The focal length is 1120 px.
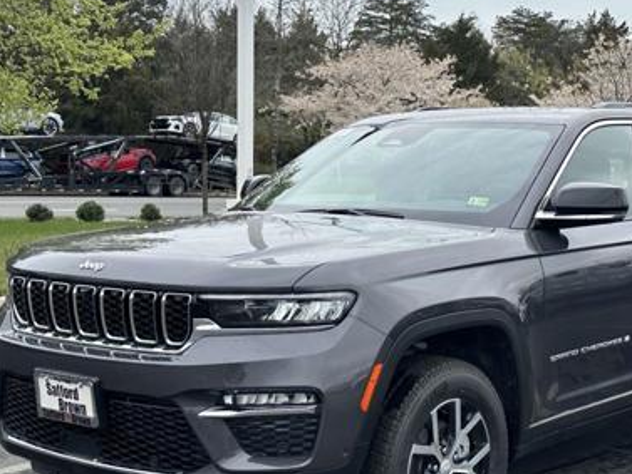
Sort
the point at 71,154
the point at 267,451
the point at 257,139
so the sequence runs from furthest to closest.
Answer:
1. the point at 257,139
2. the point at 71,154
3. the point at 267,451

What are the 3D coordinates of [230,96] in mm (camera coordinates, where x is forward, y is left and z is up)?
(33364, 2498, 4135)

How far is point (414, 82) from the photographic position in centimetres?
4208

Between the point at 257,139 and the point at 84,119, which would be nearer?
the point at 257,139

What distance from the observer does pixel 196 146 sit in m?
37.4

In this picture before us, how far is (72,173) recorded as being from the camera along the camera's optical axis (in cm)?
3638

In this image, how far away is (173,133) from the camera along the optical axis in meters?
39.1

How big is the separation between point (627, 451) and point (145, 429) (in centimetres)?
316

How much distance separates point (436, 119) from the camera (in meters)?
5.39

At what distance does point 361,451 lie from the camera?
12.0ft

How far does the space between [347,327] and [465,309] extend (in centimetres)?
57

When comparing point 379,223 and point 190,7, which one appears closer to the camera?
point 379,223

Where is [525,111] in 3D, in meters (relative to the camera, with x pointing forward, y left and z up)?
(5.23, -0.98, 0.59)

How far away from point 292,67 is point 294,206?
37.3 m

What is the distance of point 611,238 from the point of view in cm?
482

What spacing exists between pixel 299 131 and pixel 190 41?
38.1 ft

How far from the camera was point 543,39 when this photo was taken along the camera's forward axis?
258ft

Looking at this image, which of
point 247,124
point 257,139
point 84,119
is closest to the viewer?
point 247,124

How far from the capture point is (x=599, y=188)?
441 centimetres

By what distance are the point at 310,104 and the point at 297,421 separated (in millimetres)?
37859

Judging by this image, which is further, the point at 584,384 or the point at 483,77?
the point at 483,77

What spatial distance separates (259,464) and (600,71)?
2911cm

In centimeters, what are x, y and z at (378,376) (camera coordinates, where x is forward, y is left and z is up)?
(367, -20, -46)
